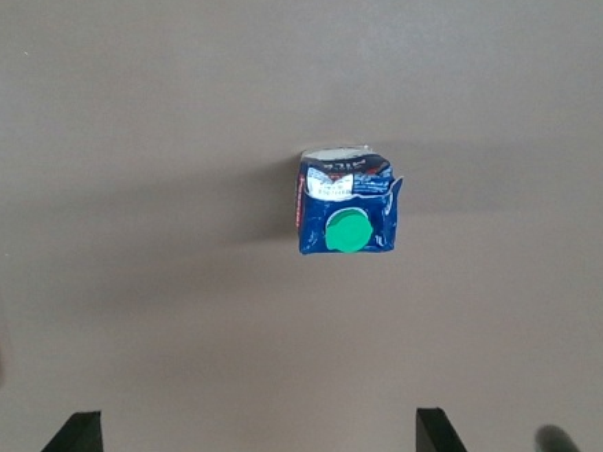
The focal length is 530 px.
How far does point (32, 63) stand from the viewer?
546mm

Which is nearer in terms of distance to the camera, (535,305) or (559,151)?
(559,151)

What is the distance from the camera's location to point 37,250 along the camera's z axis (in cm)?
59.4

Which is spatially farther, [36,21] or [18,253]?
[18,253]

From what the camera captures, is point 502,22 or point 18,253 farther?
point 18,253

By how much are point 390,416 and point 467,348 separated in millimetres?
125

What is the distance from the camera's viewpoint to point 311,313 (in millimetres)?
611

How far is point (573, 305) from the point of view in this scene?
60.8 cm

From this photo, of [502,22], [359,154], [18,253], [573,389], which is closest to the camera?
[359,154]

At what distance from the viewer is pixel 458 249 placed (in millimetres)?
593

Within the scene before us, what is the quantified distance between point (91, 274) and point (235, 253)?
167 mm

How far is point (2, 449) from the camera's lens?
654mm

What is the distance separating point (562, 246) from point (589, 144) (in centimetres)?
11.4

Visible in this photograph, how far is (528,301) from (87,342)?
513mm

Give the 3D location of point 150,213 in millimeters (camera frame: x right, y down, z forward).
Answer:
(-167, -14, 584)

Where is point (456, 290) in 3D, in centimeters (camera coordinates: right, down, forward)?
(17.5, 7.3, 60.4)

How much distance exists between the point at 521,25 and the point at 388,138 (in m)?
0.173

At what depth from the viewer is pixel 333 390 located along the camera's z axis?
0.634 meters

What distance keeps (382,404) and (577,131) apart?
377mm

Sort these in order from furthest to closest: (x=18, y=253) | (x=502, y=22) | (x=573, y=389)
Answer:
(x=573, y=389), (x=18, y=253), (x=502, y=22)

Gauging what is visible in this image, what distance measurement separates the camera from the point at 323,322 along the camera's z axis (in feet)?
2.011

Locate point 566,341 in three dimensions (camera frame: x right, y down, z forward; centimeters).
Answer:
(30.8, 13.4, 61.9)

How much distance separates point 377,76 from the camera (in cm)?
54.9
